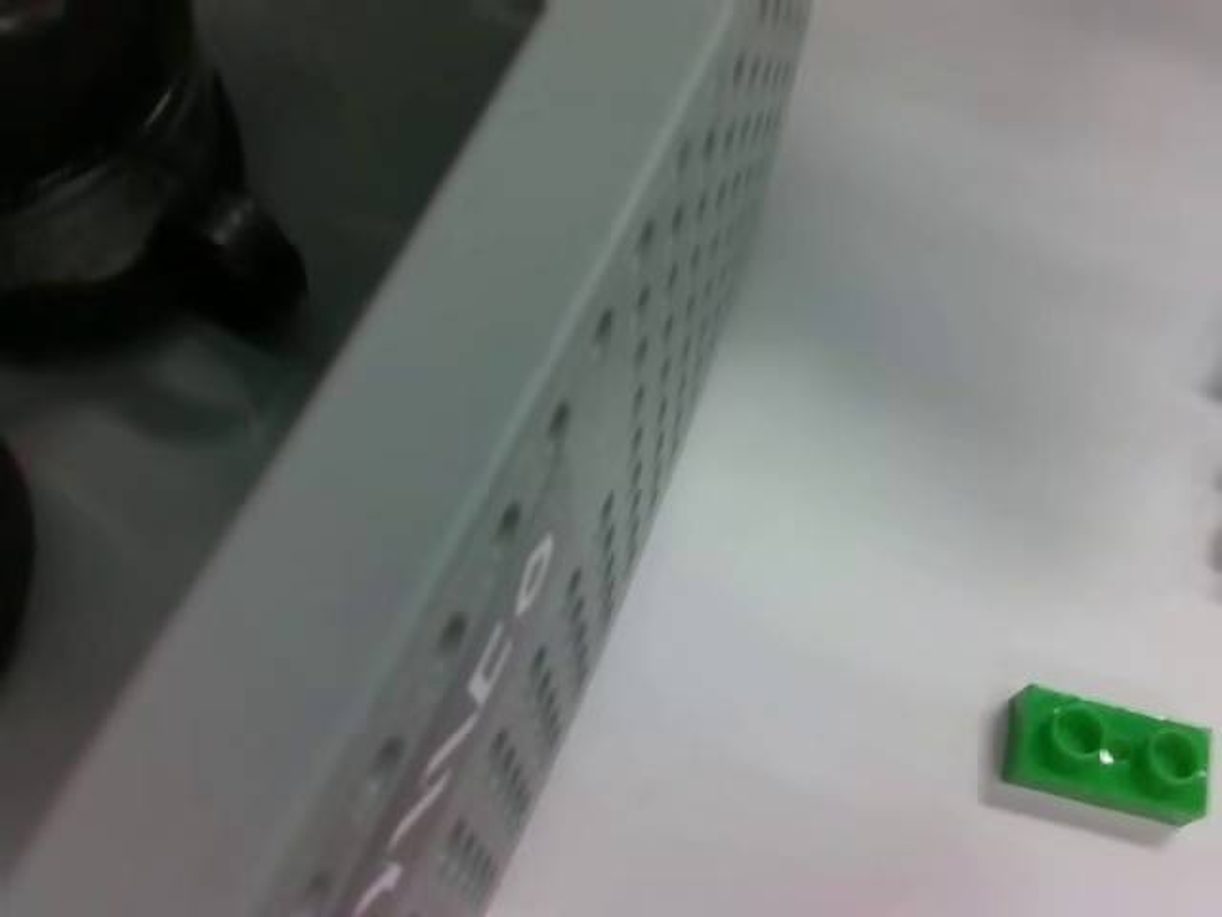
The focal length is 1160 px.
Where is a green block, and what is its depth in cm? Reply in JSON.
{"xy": [1093, 753], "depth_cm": 19.5}
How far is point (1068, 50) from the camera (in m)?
0.27
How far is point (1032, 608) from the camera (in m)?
0.22
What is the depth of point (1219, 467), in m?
0.23
